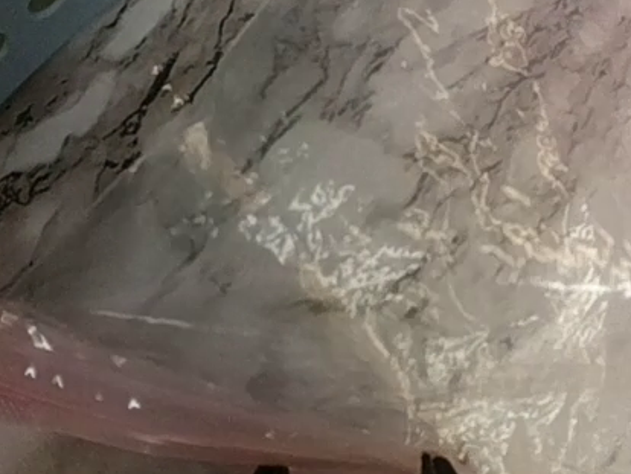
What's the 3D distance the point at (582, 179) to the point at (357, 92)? approx 60 millimetres
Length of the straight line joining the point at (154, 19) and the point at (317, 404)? It's about 92 millimetres.
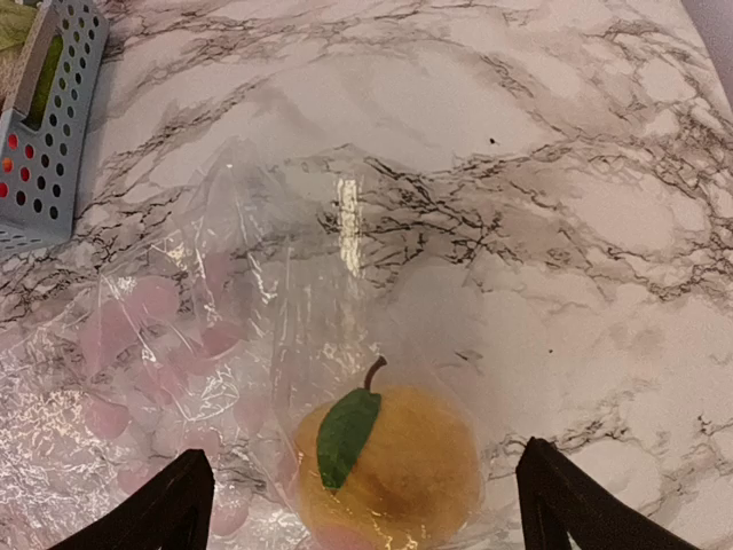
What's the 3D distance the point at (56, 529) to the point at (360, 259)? approx 295 millimetres
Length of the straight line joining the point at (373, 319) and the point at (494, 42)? It's about 191 millimetres.
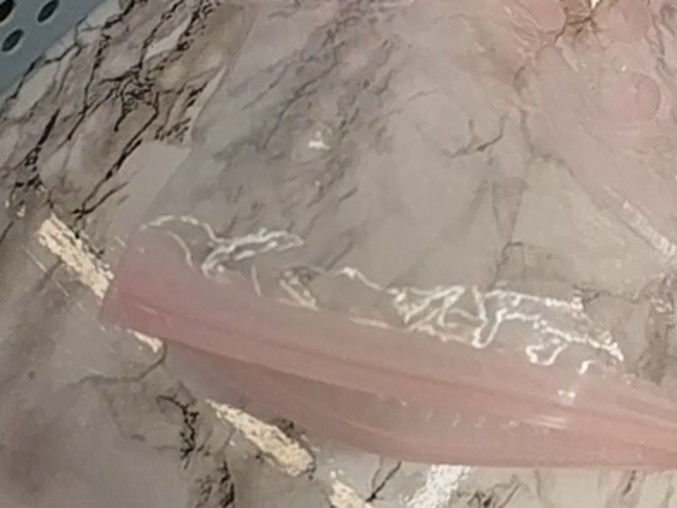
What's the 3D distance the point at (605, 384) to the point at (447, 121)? approx 117 millimetres
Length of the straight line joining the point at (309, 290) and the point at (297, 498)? It's about 64 millimetres.
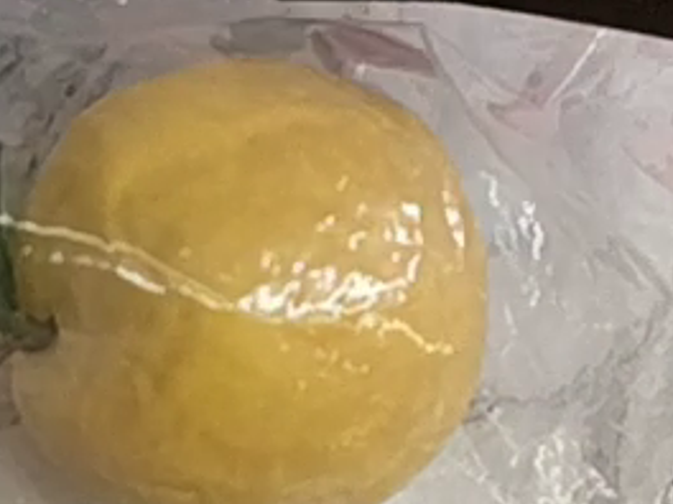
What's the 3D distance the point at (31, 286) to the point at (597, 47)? approx 211 millimetres
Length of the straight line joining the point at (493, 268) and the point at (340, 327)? It's about 113 millimetres.
